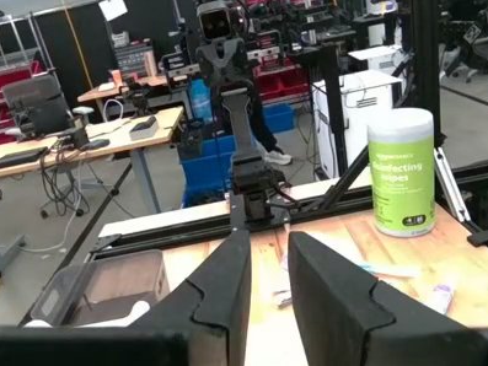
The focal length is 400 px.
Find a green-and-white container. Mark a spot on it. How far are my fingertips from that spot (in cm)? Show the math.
Where the fingertips would meet: pixel (271, 252), depth ≈ 11.0 cm
Green-and-white container: pixel (401, 125), depth ≈ 64.4 cm
Ahead = object depth - fingertip depth = 64.4 - 11.0 = 53.4 cm
Right of the fingertips ≈ 26.1 cm
Down from the fingertips ≈ -11.2 cm
Distance = √(ahead² + right² + down²) = √(53.4² + 26.1² + (-11.2)²) = 60.5 cm
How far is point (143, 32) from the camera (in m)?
4.60
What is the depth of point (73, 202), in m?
3.47
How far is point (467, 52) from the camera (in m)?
0.92
